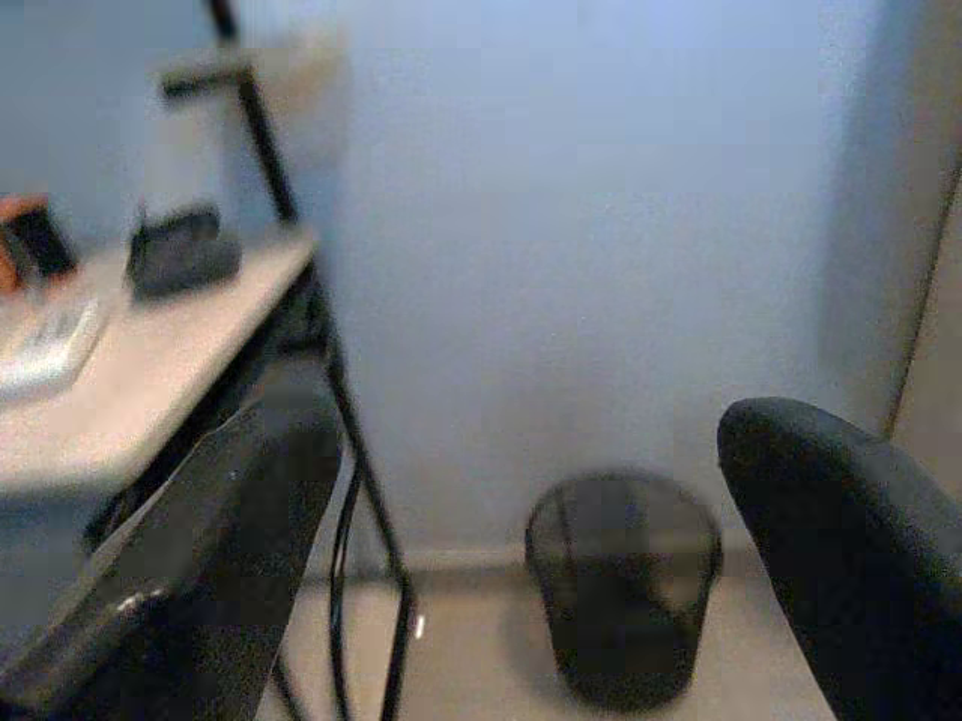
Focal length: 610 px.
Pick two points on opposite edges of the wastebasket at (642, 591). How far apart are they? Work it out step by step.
True span ≈ 22.9 cm
Edge pixels: (540, 591), (711, 591)
Span in the image = 711 − 540 = 171 px
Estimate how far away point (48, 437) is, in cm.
37.0
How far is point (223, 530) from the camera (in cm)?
6.3
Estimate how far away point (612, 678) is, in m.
0.836
